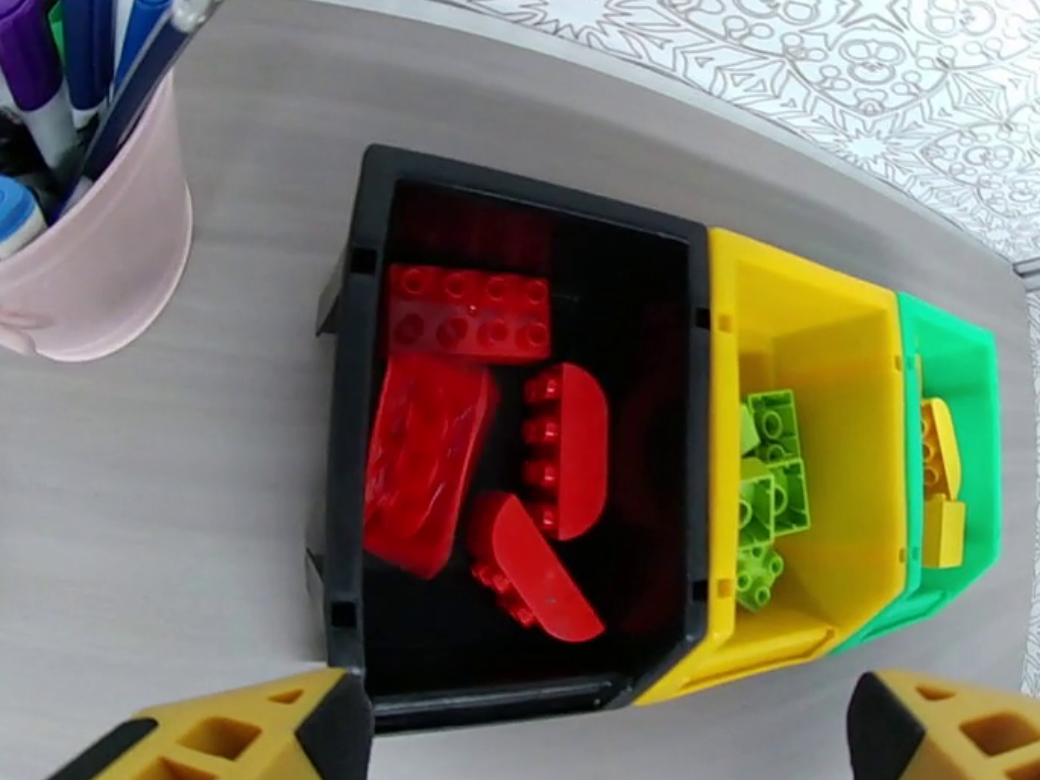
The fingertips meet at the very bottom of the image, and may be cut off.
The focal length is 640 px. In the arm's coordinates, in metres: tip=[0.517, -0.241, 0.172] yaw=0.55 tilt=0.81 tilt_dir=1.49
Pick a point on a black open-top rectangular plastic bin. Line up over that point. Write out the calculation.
Black open-top rectangular plastic bin: pixel (362, 422)
Spot straight below the gripper: (370, 599)
Gap right in the image ~ -0.020 m
Gap up in the image ~ 0.055 m
Image right, in the arm's axes = (cos(yaw), sin(yaw)) = (cos(0.55), sin(0.55)) = (0.853, 0.523)
Image up, in the arm's axes = (-sin(yaw), cos(yaw)) = (-0.523, 0.853)
Move = gap right * image right + gap up * image up = -0.020 * (0.853, 0.523) + 0.055 * (-0.523, 0.853) = (-0.046, 0.036) m
New position = tip + move = (0.517, -0.241) + (-0.046, 0.036) = (0.471, -0.205) m
Length of the move = sqrt((-0.046)**2 + 0.036**2) = 0.058 m
Lined up already (within 0.02 m)? 0.058 >= 0.02, so no
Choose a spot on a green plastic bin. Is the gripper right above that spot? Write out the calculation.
Green plastic bin: pixel (964, 377)
Spot straight below the gripper: (370, 599)
Gap right in the image ~ 0.319 m
Gap up in the image ~ 0.107 m
Image right, in the arm's axes = (cos(yaw), sin(yaw)) = (cos(0.55), sin(0.55)) = (0.853, 0.523)
Image up, in the arm's axes = (-sin(yaw), cos(yaw)) = (-0.523, 0.853)
Move = gap right * image right + gap up * image up = 0.319 * (0.853, 0.523) + 0.107 * (-0.523, 0.853) = (0.216, 0.258) m
New position = tip + move = (0.517, -0.241) + (0.216, 0.258) = (0.733, 0.017) m
Length of the move = sqrt(0.216**2 + 0.258**2) = 0.336 m
Lined up (within 0.02 m)? 0.336 >= 0.02, so no
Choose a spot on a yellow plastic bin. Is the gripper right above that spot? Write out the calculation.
Yellow plastic bin: pixel (835, 361)
Spot straight below the gripper: (370, 599)
Gap right in the image ~ 0.202 m
Gap up in the image ~ 0.104 m
Image right, in the arm's axes = (cos(yaw), sin(yaw)) = (cos(0.55), sin(0.55)) = (0.853, 0.523)
Image up, in the arm's axes = (-sin(yaw), cos(yaw)) = (-0.523, 0.853)
Move = gap right * image right + gap up * image up = 0.202 * (0.853, 0.523) + 0.104 * (-0.523, 0.853) = (0.118, 0.194) m
New position = tip + move = (0.517, -0.241) + (0.118, 0.194) = (0.635, -0.047) m
Length of the move = sqrt(0.118**2 + 0.194**2) = 0.227 m
Lined up (within 0.02 m)? 0.227 >= 0.02, so no
